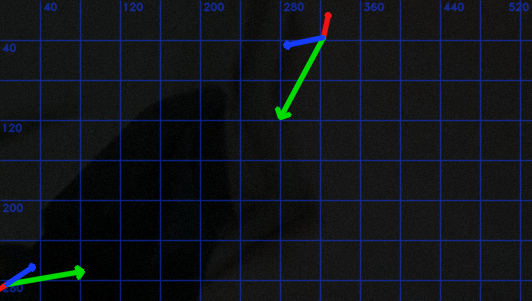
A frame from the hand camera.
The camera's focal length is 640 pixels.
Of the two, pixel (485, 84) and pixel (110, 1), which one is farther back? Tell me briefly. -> It's pixel (110, 1).
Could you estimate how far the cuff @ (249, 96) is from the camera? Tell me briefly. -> Depth: 17.4 centimeters.
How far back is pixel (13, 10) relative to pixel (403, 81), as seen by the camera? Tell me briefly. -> 4.7 centimeters.
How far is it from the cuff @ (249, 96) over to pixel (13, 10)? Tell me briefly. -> approx 8.9 centimeters
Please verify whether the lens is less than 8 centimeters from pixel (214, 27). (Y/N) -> N
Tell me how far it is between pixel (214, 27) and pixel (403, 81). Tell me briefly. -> Estimated: 5.9 centimeters.
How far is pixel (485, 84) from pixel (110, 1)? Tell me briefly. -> Roughly 11.8 centimeters.
